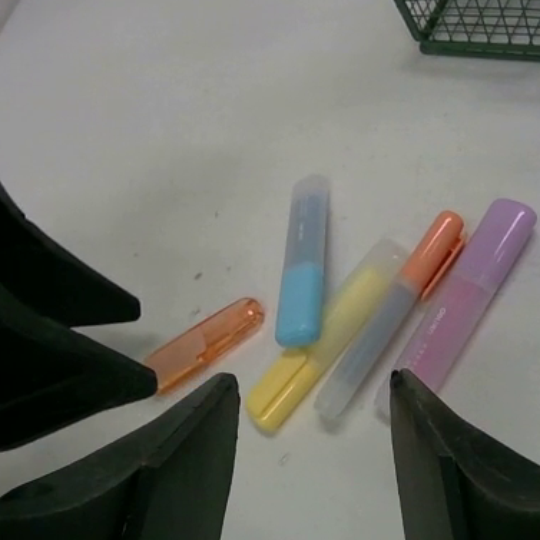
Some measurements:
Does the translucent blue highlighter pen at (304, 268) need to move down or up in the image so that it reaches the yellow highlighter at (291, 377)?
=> down
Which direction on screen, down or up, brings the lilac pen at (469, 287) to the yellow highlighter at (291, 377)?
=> down
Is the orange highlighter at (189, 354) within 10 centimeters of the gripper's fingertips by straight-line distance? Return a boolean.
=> false
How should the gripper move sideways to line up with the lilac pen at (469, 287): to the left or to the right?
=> right
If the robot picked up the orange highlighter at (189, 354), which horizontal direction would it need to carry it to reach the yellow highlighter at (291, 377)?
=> right
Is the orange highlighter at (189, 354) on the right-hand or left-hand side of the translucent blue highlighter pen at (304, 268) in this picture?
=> left
